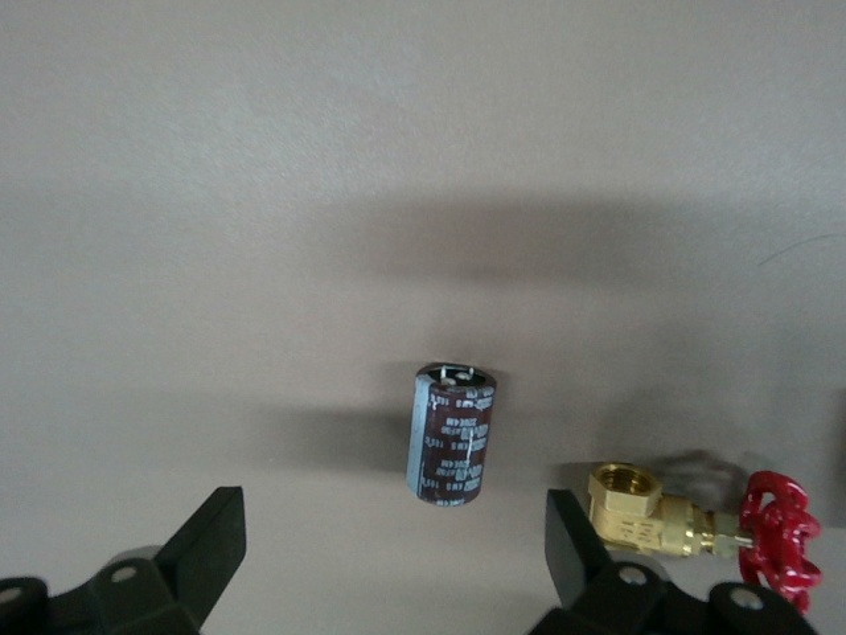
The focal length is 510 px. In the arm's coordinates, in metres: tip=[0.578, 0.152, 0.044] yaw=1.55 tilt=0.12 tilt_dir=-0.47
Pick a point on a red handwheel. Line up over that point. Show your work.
Red handwheel: pixel (783, 540)
Spot straight below the gripper: (404, 471)
Offset right in the picture ≈ 0.127 m
Offset up in the picture ≈ -0.012 m
Picture right, in the arm's axes = (cos(yaw), sin(yaw)) = (cos(1.55), sin(1.55)) = (0.021, 1.000)
Picture up, in the arm's axes = (-sin(yaw), cos(yaw)) = (-1.000, 0.021)
Move = offset right × picture right + offset up × picture up = 0.127 × (0.021, 1.000) + (-0.012) × (-1.000, 0.021) = (0.015, 0.127) m
New position = tip + move = (0.578, 0.152) + (0.015, 0.127) = (0.593, 0.279) m
Distance to move = √(0.015² + 0.127²) = 0.128 m
Already lined up (within 0.02 m)? 0.128 ≥ 0.02, so no
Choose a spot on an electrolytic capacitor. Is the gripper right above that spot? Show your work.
Electrolytic capacitor: pixel (452, 434)
Spot straight below the gripper: (404, 471)
Offset right in the picture ≈ 0.019 m
Offset up in the picture ≈ 0.018 m
Picture right, in the arm's axes = (cos(yaw), sin(yaw)) = (cos(1.55), sin(1.55)) = (0.021, 1.000)
Picture up, in the arm's axes = (-sin(yaw), cos(yaw)) = (-1.000, 0.021)
Move = offset right × picture right + offset up × picture up = 0.019 × (0.021, 1.000) + 0.018 × (-1.000, 0.021) = (-0.018, 0.019) m
New position = tip + move = (0.578, 0.152) + (-0.018, 0.019) = (0.560, 0.171) m
Distance to move = √((-0.018)² + 0.019²) = 0.026 m
Lined up (within 0.02 m)? 0.026 ≥ 0.02, so no
